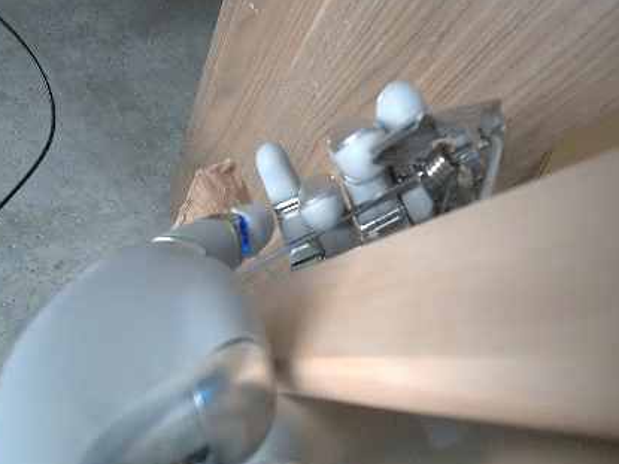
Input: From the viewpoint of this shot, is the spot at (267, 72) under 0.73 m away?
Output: yes
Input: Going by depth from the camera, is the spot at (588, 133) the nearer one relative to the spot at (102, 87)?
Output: yes
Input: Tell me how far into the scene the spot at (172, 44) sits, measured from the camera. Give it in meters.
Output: 1.001 m
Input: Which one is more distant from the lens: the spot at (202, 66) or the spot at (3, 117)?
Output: the spot at (202, 66)
